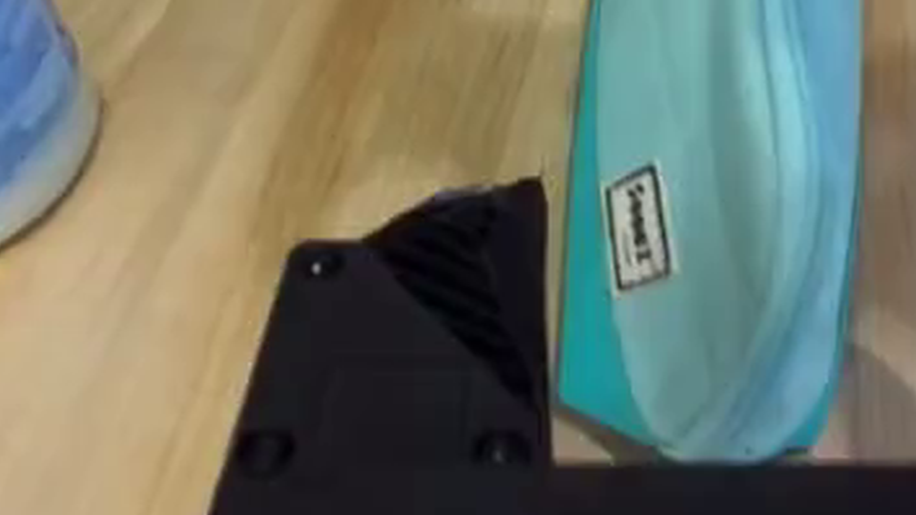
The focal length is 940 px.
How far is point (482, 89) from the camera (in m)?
0.334
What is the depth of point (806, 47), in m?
0.229
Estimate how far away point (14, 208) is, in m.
0.280
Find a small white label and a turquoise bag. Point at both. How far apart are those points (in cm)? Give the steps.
Small white label: at (637, 203), depth ≈ 25.4 cm
Turquoise bag: at (723, 55), depth ≈ 23.9 cm
Gap in the image plane ≈ 4.4 cm
Depth gap = 25.4 − 23.9 = 1.5 cm
Total distance = √(gap in the image plane² + depth gap²) = √(4.4² + 1.5²) = 4.6 cm
